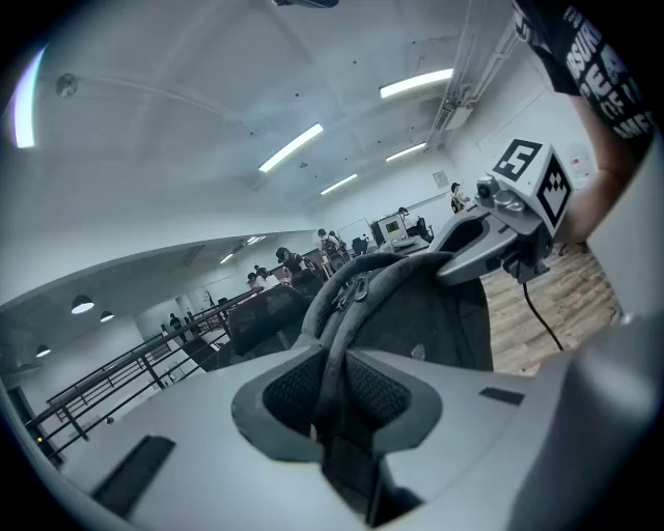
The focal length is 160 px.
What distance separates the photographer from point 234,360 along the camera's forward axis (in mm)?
472

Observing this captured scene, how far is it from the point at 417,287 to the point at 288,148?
9.207ft

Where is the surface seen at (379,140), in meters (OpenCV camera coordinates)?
(1.334, -3.569, 3.606)

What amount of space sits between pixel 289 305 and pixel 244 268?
5.841m

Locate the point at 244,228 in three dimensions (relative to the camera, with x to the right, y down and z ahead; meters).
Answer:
(-1.944, -0.855, 3.175)

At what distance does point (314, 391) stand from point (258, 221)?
4.119m

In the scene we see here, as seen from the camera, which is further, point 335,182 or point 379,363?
point 335,182

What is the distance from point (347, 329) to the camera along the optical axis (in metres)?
0.100

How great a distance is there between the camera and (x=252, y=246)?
537.8 centimetres

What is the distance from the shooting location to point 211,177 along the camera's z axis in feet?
8.189

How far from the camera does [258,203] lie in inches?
144.83

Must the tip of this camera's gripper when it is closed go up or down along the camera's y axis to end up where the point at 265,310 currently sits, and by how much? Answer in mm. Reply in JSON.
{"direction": "down", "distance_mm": 126}

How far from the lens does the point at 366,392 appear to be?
0.246ft

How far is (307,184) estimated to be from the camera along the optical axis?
454.5 cm

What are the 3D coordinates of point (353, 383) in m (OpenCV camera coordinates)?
(0.014, 0.075, 0.086)

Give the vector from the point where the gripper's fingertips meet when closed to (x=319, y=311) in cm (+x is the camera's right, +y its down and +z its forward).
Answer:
(-1.8, -1.9, 0.6)

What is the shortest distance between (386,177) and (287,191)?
11.029 ft

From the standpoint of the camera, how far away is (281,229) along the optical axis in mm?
4258

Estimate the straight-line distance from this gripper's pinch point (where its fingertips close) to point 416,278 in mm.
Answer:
87

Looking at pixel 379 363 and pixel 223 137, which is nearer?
pixel 379 363

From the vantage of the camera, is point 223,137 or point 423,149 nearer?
point 223,137

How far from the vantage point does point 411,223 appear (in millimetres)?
3193

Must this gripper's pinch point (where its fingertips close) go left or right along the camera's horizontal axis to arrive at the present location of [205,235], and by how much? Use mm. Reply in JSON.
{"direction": "left", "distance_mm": 2244}

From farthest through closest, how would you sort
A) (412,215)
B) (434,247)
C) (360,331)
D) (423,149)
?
1. (423,149)
2. (412,215)
3. (434,247)
4. (360,331)

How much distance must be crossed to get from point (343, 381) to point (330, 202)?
19.388ft

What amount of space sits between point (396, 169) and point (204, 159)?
5.483 m

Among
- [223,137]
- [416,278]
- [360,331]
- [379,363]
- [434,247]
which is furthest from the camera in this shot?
[223,137]
